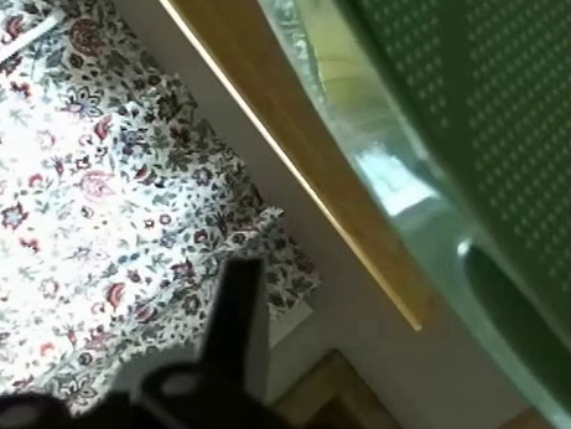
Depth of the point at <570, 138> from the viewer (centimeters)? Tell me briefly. About 17 cm.
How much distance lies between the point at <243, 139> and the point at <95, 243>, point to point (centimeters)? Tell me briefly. Roughly 28 cm.
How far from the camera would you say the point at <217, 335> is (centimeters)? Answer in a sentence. It's roughly 13 cm from the lens.
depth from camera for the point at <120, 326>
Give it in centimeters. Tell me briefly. 138 cm.
